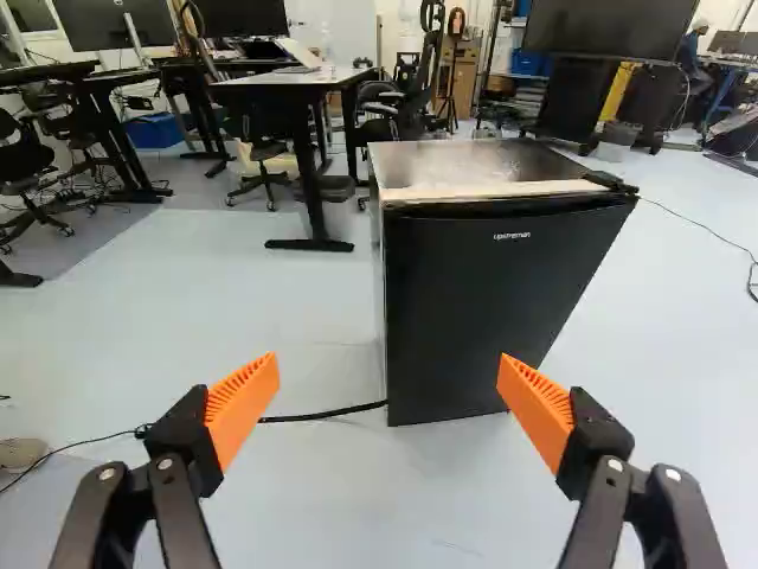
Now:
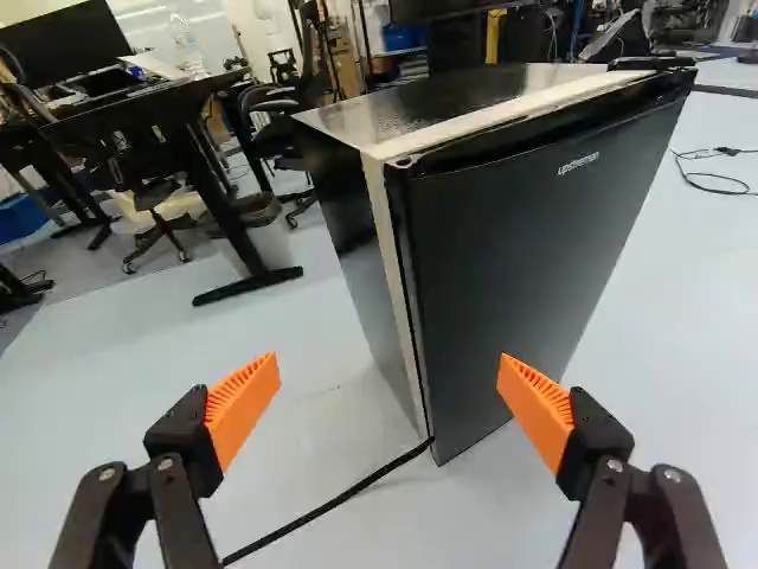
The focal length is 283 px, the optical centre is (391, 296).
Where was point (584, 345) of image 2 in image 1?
hidden
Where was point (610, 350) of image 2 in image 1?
hidden
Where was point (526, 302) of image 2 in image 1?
[473, 318]
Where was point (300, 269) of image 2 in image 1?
[351, 246]
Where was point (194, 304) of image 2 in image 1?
[266, 246]
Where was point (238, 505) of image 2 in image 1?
hidden
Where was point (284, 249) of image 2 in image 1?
[346, 226]
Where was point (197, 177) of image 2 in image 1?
[298, 151]
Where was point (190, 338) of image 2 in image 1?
[253, 269]
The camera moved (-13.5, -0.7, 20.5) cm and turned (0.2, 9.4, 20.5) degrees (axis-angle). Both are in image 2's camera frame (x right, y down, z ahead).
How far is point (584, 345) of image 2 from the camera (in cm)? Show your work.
Match in image 1: hidden, so can't triangulate
Depth ≈ 95.4 cm
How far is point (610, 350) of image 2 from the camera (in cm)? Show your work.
Match in image 1: hidden, so can't triangulate
Depth ≈ 93.0 cm
